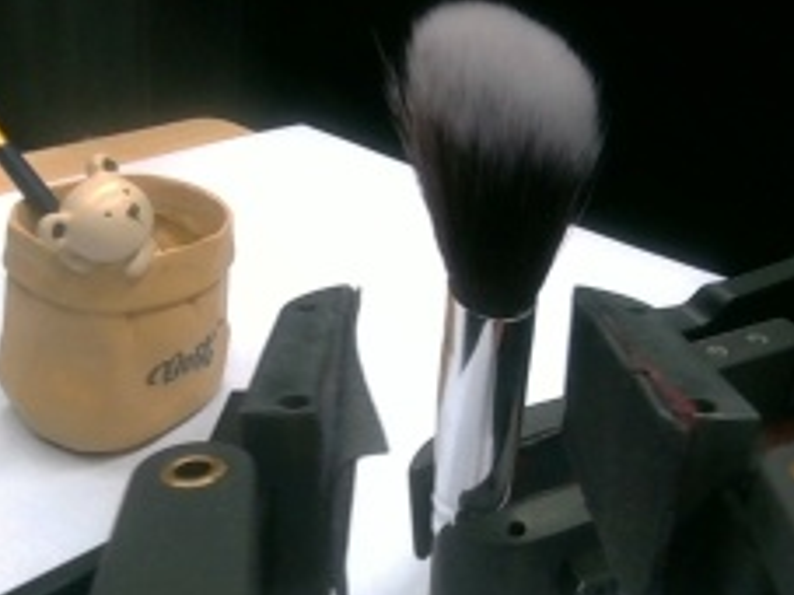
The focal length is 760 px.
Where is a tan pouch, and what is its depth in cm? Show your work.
Pixel: (113, 348)
Edge pixels: (6, 310), (227, 319)
Apparent size = √((227 − 6)² + (319 − 310)²) = 221 px
Actual size ≈ 7.4 cm
Depth = focal length × actual size / apparent size = 760 × 7.4 / 221 = 25.4 cm
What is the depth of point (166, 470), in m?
0.070
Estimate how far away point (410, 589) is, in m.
0.245
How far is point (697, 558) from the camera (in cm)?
7.6
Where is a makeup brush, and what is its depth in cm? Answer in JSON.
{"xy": [494, 99], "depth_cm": 7.5}
